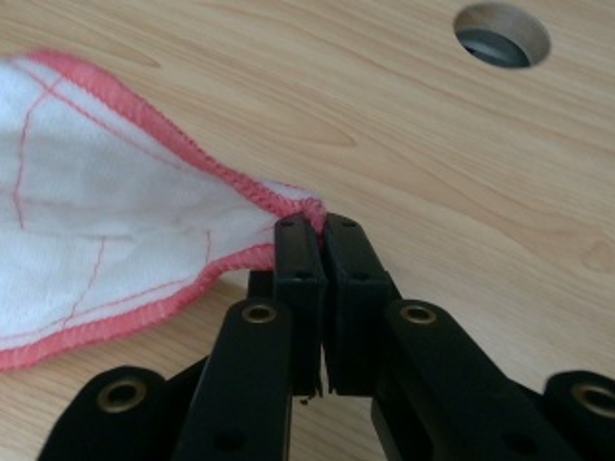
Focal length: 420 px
How far is the point at (471, 141) from me, looking through this camera?
A. 37.5 cm
B. 4.9 cm
C. 19.0 cm
D. 9.6 cm
C.
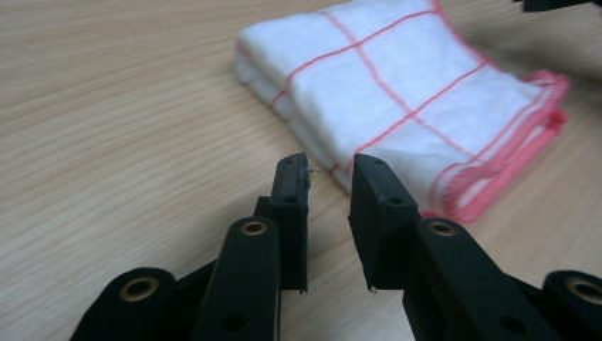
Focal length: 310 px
How far is the point at (119, 132) from me, looking through this camera?
A. 13.5 cm
B. 6.3 cm
A.
